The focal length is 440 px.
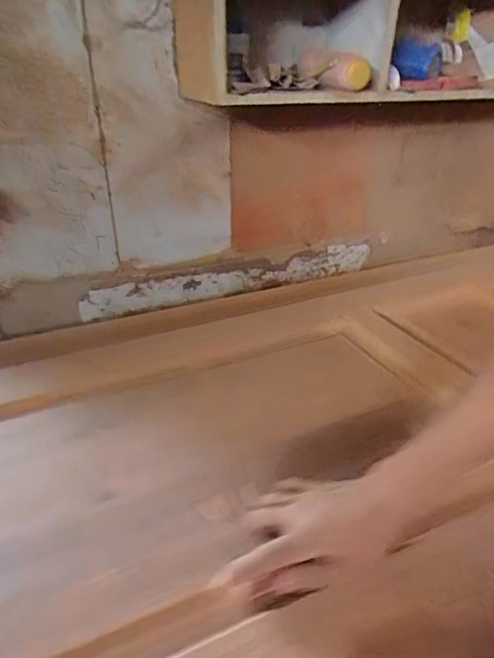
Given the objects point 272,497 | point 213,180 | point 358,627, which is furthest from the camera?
point 213,180

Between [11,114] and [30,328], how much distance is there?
48.9 cm

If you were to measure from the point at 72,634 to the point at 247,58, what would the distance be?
1.041 meters

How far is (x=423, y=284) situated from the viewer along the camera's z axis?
93.2 centimetres

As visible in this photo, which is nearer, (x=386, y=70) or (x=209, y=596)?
(x=209, y=596)

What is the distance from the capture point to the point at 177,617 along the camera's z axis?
1.212 ft

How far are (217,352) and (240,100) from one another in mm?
509

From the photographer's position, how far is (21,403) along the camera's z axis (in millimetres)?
630

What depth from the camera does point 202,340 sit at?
0.756m

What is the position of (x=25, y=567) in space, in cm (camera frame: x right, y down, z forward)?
(-21.7, 23.5, 43.2)

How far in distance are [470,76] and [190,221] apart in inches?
31.94

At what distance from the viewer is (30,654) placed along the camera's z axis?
35.1 centimetres

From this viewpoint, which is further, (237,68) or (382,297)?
(237,68)

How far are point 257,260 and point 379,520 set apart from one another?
98.4 centimetres

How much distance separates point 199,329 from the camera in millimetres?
791

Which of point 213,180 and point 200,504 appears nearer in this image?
point 200,504

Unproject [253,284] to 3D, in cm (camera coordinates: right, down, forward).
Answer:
(2.1, -13.3, 132.0)

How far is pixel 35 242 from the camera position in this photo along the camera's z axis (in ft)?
3.417

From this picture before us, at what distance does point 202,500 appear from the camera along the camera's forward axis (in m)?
0.471

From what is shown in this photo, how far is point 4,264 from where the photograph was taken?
1.041 metres

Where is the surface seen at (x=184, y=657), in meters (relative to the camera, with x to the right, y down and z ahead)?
(-0.048, 0.254, 0.340)

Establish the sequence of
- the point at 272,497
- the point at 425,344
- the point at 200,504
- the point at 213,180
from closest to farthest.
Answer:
the point at 272,497, the point at 200,504, the point at 425,344, the point at 213,180

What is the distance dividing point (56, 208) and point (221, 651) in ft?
3.226
